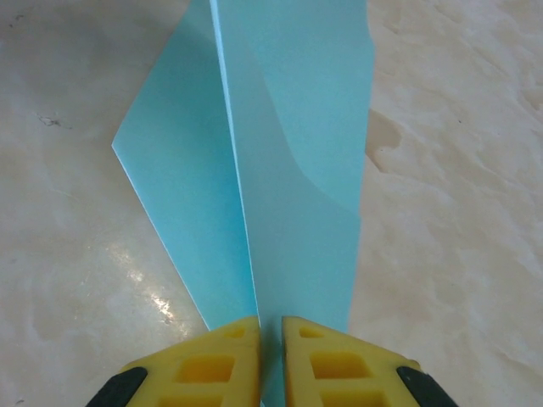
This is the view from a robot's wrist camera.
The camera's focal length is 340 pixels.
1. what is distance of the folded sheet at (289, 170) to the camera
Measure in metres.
0.137 m.
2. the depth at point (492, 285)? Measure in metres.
0.130 m.
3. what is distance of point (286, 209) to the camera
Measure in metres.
0.130 m.
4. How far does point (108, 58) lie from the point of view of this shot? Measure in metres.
0.142 m.
